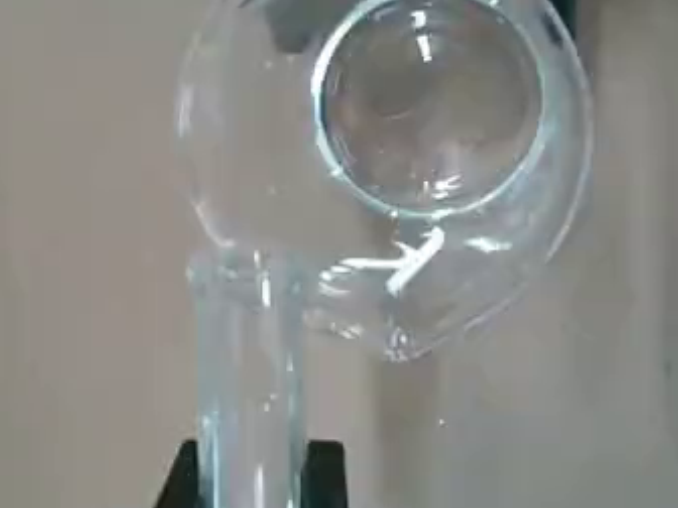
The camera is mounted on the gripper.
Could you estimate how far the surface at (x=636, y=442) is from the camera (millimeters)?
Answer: approximately 250 mm
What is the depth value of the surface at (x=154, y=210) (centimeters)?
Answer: approximately 26.4 cm
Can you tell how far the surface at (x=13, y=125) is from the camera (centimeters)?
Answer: approximately 26.7 cm
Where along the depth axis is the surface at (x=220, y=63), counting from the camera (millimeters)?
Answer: approximately 144 mm
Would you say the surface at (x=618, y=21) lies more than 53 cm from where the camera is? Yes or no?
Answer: no
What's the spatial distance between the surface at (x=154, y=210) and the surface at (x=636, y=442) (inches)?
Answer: approximately 6.8 in
